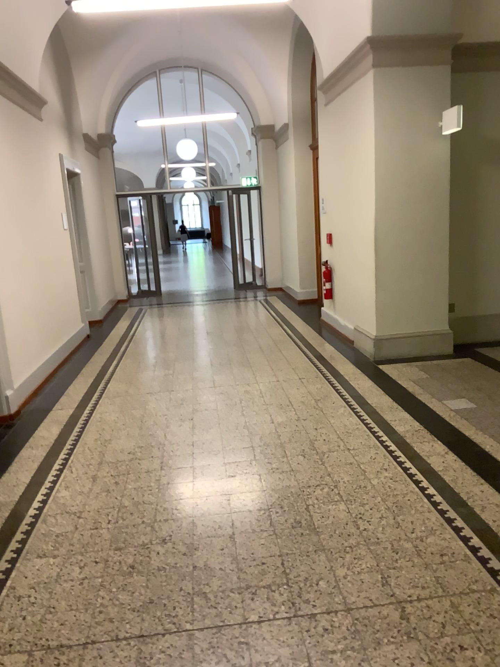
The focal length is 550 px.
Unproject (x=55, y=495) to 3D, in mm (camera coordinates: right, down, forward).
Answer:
(-1139, 948, 3199)

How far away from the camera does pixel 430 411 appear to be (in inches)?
162

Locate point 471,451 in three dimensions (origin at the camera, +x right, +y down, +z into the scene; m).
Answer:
(1.37, 0.74, 3.42)

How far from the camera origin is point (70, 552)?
2.62m

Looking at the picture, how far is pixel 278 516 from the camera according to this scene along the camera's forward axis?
2.82 meters

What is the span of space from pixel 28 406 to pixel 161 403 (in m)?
1.28

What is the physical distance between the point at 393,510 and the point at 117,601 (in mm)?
1393

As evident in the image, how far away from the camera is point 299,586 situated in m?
2.29

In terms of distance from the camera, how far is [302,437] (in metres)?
3.79

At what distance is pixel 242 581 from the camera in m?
2.34

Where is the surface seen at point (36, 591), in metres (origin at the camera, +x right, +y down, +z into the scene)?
(-0.92, 1.11, 2.36)

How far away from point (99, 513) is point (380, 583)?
151 centimetres

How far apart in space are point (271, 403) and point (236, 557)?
2042 mm

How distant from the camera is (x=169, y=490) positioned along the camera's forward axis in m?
3.17

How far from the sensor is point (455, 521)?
266 cm

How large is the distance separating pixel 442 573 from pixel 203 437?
1.97 metres

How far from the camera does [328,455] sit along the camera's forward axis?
3.48 m
